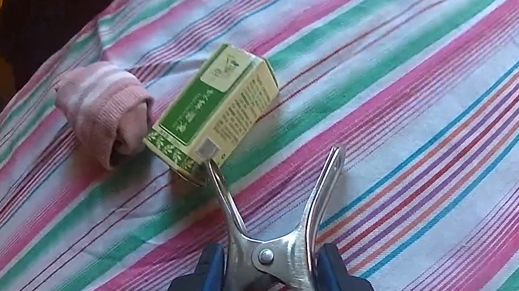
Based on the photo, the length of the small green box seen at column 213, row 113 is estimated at 7.4 cm.
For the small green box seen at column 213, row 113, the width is 4.3 cm.
